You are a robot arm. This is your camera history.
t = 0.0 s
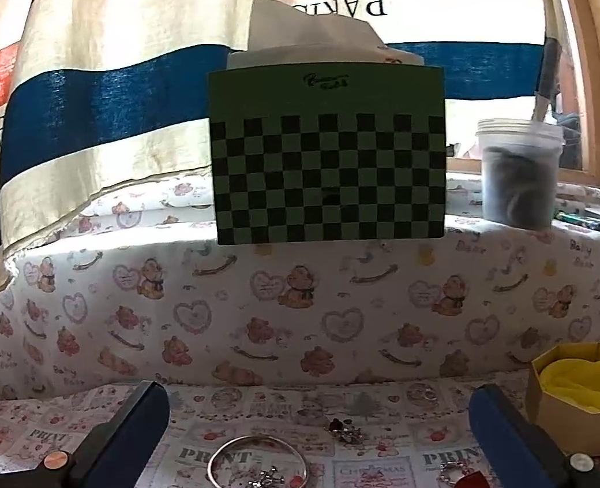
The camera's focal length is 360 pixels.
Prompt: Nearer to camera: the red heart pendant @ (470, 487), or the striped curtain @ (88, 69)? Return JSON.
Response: {"answer": "red heart pendant"}

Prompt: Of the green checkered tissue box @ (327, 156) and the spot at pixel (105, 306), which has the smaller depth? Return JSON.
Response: {"answer": "green checkered tissue box @ (327, 156)"}

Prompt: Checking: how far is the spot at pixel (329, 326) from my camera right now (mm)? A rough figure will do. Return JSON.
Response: {"answer_mm": 297}

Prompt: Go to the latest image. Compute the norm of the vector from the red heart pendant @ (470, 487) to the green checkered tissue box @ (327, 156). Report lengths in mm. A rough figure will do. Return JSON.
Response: {"answer_mm": 245}

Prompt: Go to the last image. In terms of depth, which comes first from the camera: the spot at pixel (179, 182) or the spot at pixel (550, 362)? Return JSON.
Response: {"answer": "spot at pixel (550, 362)"}

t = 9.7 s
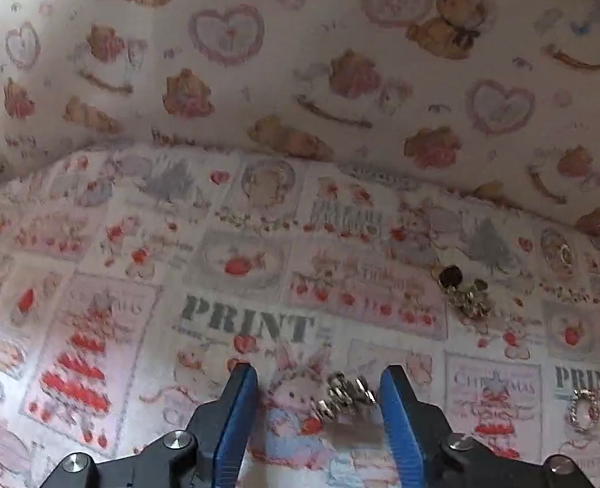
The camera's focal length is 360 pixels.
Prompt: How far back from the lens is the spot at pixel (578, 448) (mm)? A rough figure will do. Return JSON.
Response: {"answer_mm": 106}

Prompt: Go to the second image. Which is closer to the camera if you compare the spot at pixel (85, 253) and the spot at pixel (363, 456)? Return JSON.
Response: {"answer": "spot at pixel (363, 456)"}

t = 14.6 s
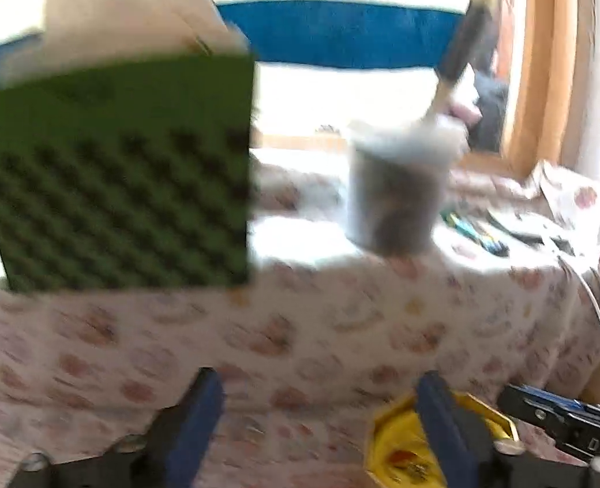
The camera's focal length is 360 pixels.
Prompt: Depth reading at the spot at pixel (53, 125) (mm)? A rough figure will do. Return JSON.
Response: {"answer_mm": 141}

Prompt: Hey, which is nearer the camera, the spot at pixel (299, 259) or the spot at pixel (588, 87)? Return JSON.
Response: {"answer": "spot at pixel (299, 259)"}

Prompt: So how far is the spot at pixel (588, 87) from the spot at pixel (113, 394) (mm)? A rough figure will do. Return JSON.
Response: {"answer_mm": 628}

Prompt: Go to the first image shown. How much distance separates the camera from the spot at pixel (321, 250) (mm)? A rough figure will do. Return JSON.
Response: {"answer_mm": 283}

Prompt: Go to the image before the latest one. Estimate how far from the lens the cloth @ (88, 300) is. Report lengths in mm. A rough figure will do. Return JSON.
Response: {"answer_mm": 138}

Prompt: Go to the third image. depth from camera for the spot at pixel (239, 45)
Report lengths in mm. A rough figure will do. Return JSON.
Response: {"answer_mm": 153}

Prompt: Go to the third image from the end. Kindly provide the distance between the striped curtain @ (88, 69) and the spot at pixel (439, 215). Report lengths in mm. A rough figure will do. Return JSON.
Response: {"answer_mm": 299}

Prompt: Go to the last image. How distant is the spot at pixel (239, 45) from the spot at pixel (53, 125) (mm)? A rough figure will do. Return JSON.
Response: {"answer_mm": 101}

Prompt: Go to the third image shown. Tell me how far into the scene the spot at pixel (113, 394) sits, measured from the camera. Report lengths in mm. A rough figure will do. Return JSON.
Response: {"answer_mm": 252}

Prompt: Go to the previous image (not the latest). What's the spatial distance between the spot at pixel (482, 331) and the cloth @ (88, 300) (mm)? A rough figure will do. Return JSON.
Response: {"answer_mm": 179}

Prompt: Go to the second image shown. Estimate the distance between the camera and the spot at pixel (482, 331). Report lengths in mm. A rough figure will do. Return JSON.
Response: {"answer_mm": 141}

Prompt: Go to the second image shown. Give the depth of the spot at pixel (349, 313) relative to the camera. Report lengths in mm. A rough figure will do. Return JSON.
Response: {"answer_mm": 140}

